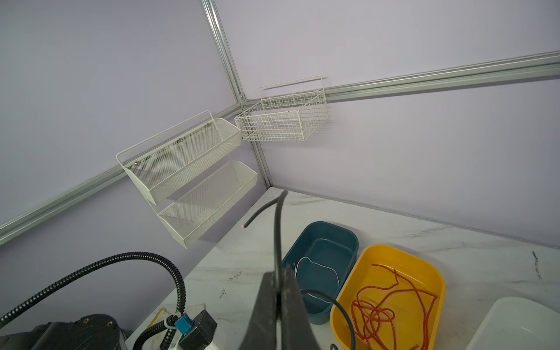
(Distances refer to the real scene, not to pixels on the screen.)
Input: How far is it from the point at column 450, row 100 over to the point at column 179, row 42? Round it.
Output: about 30 inches
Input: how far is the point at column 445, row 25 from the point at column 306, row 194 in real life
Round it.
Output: about 25 inches
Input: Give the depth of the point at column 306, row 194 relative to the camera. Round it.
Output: about 34 inches
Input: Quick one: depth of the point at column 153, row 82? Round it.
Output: about 23 inches
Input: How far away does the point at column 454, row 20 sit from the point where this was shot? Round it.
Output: about 15 inches
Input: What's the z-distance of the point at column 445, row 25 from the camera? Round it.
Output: about 15 inches
